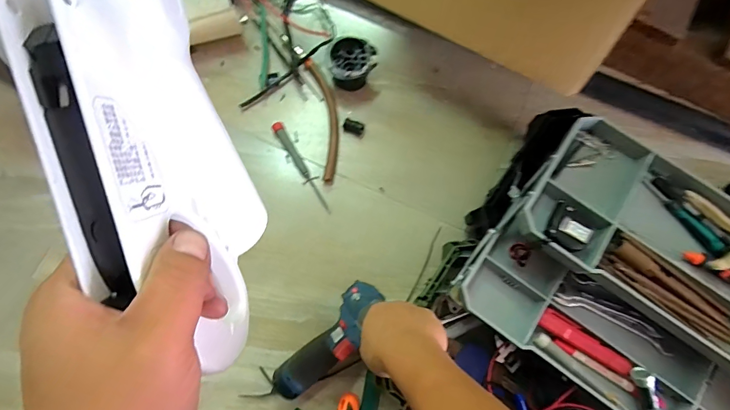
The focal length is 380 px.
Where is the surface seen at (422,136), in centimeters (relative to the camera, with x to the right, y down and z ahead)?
(9.8, -11.9, 65.5)

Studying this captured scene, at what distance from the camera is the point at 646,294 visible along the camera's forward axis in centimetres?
42.5

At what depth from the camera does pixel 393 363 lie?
33.3 cm

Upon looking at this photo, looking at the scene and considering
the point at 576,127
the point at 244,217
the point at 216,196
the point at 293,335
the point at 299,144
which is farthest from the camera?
the point at 299,144

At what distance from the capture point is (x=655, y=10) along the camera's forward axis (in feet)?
1.997

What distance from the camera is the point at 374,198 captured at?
631mm

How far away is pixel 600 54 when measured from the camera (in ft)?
1.687

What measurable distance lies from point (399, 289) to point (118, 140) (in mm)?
494

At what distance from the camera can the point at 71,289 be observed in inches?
5.84

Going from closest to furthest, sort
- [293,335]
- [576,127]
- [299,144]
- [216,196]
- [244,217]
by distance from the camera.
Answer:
[216,196] < [244,217] < [576,127] < [293,335] < [299,144]

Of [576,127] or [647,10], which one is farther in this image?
[647,10]

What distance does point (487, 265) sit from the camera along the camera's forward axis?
1.588 feet

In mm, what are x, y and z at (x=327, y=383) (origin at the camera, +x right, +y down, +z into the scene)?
(-55, 266, 567)

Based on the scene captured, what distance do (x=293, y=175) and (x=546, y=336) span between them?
430mm

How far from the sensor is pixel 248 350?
56.5 cm

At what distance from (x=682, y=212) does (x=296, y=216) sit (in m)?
0.521

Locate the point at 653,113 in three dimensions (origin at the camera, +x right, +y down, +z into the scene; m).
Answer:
(0.505, -0.160, 0.668)

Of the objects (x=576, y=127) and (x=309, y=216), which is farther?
(x=309, y=216)

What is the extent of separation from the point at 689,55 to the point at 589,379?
544mm

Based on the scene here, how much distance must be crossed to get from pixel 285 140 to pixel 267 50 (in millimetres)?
182

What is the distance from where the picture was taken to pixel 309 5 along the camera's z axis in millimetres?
710

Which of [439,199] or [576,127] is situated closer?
[576,127]

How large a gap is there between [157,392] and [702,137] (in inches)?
33.21
